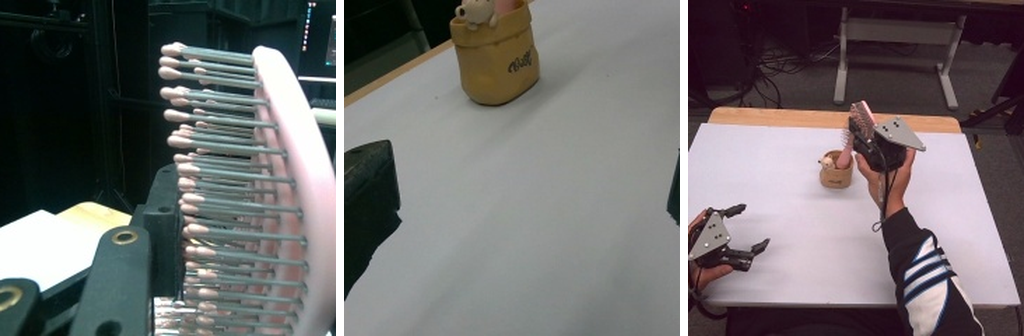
> Need to know the nearer one: the spot at pixel <80, 245> or the spot at pixel <49, 200>. Reply in plain English.
That's the spot at pixel <80, 245>.
> Say the depth of the spot at pixel <25, 164>. Reply in plain English.
About 1.27 metres.
> So how far away from us is the spot at pixel <70, 172> in this picture? Reply in plain English.
Roughly 1.42 metres from the viewpoint.
> How far is the spot at pixel <94, 76> from where the picture was taken? Reply in plain English.
It's 1.34 metres away.
> Could you tell me how far apart the spot at pixel <25, 164> and the spot at pixel <80, 245> really are? Reply in plain English.
Around 0.91 metres, point to point.
> In this picture, how far from the camera is the spot at pixel <332, 146>? Reply in plain English.
Approximately 1.36 metres.
> Where along the depth axis is the spot at pixel <94, 24>, counting from the camera? Reply in plain English.
The depth is 1.25 metres.
